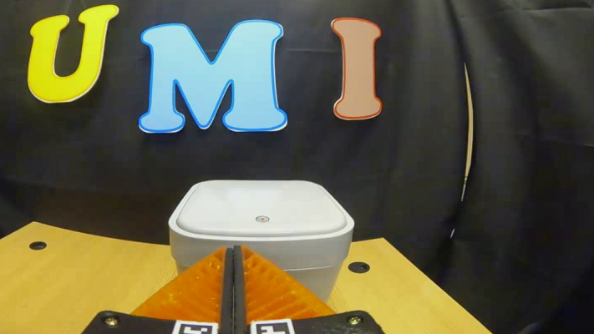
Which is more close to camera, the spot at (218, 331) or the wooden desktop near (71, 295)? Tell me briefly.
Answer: It's the spot at (218, 331).
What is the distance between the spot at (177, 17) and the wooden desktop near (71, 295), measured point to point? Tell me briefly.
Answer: roughly 73.1 cm
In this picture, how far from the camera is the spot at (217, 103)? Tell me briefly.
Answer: Its depth is about 53.2 cm.
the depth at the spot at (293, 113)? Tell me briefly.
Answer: Looks like 59.3 cm.
